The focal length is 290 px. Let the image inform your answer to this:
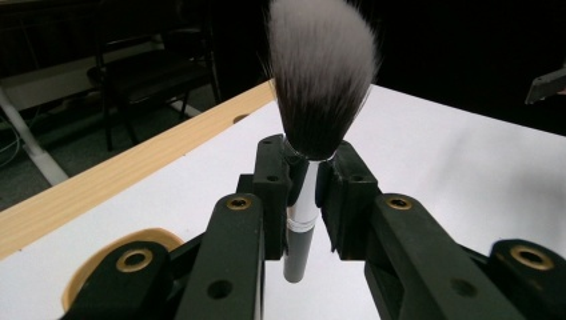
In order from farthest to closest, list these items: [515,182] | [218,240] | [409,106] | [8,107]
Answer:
[8,107] → [409,106] → [515,182] → [218,240]

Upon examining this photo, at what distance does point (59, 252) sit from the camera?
284mm

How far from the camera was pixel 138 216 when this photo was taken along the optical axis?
0.322m

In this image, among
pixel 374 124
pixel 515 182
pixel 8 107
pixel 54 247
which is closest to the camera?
pixel 54 247

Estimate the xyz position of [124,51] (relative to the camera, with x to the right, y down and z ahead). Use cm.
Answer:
(-81.7, -56.3, 148.5)

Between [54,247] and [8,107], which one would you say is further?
[8,107]

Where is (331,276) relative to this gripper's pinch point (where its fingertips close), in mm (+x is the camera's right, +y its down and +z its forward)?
(36, 107, 159)

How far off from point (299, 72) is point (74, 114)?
6.947 feet

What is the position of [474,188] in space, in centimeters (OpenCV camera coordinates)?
(24.6, 3.6, 36.9)

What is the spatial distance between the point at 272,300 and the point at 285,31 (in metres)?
0.238

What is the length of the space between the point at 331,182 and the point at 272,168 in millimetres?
20

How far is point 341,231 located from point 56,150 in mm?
1817

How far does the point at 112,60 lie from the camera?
1263mm

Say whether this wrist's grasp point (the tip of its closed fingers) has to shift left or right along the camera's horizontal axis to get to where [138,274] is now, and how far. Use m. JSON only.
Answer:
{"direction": "left", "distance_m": 0.037}

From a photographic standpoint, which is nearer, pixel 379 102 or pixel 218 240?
pixel 218 240

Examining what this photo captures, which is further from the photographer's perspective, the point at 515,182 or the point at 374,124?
the point at 374,124

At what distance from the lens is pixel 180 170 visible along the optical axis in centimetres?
38.5

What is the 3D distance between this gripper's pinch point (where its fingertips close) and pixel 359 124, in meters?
0.397

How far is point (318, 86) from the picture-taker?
2.87 inches

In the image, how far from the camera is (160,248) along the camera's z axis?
6.2cm

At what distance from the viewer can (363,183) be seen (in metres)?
0.079

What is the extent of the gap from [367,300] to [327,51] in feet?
0.806

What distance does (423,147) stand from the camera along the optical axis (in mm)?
437

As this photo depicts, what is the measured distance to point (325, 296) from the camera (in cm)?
25.6

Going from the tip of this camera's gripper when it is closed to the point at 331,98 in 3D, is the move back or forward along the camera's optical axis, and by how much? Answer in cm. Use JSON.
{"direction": "back", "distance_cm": 3.7}

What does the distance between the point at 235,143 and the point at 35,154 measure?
4.797 ft

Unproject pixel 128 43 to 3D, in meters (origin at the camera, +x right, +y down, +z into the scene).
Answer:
(-0.795, -0.603, 1.482)
